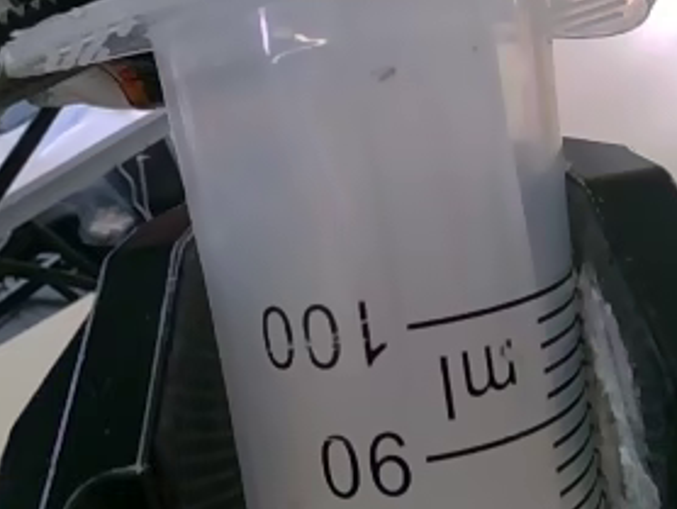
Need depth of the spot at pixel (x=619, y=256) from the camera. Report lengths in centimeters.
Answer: 7.3 centimeters
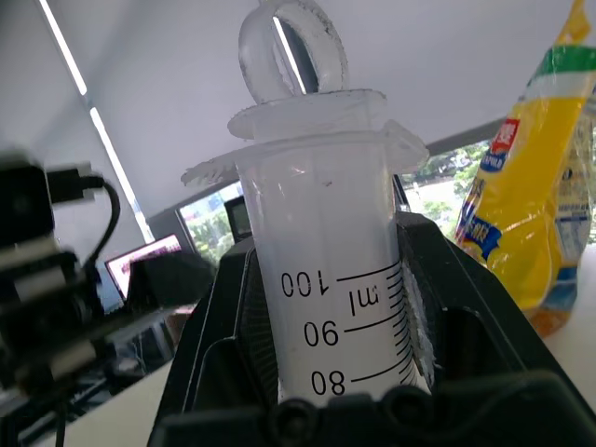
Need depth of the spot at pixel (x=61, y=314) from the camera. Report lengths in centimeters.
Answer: 16.6 centimeters
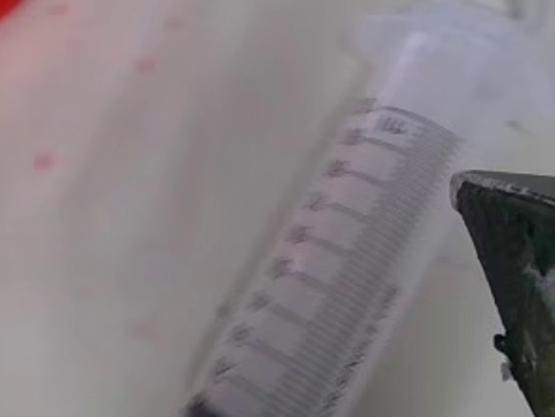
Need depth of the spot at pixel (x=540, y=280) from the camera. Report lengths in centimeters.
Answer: 8.6 centimeters
